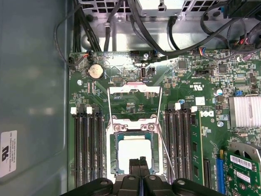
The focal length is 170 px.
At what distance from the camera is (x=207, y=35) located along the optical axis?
0.257 meters

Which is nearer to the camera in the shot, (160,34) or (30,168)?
(30,168)

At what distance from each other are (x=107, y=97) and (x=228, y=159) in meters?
0.173

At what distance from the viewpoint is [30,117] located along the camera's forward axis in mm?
144

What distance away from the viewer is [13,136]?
12.2 cm

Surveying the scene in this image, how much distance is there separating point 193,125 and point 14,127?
0.193 meters

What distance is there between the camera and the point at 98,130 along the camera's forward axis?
224 millimetres

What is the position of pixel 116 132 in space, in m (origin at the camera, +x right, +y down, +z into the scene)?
(-0.019, 0.046, 0.223)

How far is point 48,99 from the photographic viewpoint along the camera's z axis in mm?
179

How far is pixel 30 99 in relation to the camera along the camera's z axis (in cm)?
14.6

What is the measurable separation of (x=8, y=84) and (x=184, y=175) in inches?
8.75

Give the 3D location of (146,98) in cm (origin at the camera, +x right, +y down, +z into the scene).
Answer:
(2.2, 0.1, 23.3)

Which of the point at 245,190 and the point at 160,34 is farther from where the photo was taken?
the point at 160,34

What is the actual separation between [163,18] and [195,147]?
0.643 ft

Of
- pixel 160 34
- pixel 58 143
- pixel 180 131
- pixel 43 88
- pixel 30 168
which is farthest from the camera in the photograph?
pixel 160 34

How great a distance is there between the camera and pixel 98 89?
0.233 meters

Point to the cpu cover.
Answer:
(134, 86)

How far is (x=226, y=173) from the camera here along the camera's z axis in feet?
0.679

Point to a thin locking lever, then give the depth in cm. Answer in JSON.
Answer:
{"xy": [167, 153], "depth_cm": 22.3}
